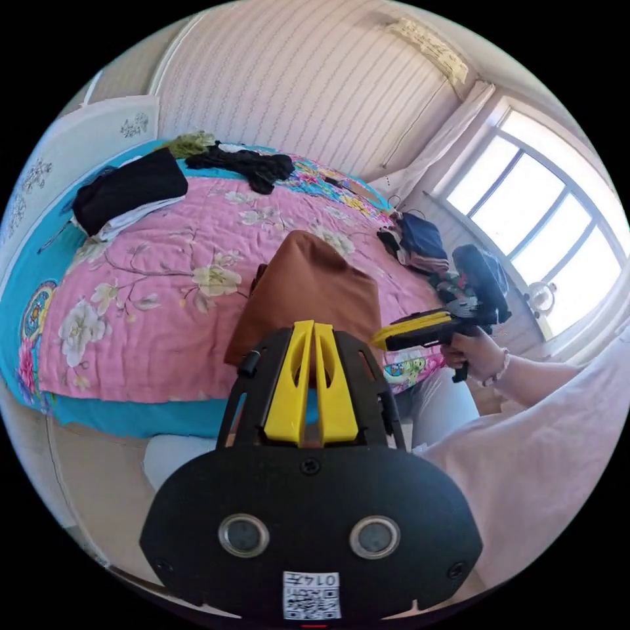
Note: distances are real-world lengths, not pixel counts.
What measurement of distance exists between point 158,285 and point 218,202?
42.1 centimetres

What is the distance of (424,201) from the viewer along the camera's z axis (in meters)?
1.804

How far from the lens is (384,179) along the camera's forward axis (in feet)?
5.813

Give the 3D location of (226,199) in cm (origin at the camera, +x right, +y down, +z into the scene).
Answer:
(-34.1, -45.8, 55.2)

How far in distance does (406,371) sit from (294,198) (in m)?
0.869

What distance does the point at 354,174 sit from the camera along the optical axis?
1.867 m

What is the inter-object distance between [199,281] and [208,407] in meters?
0.254

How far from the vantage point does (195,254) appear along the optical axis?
0.370m

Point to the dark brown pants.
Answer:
[305,295]

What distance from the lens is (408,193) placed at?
6.202ft

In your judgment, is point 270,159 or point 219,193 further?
point 270,159

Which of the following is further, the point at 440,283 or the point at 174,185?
the point at 440,283

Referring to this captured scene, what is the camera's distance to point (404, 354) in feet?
1.660

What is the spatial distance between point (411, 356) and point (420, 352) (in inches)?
2.19

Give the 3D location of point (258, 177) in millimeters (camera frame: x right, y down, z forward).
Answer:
(-283, -694, 703)

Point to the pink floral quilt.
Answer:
[151,295]

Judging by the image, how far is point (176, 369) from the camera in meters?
0.250

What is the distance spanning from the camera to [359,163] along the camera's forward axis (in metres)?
1.728

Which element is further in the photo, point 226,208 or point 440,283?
point 440,283
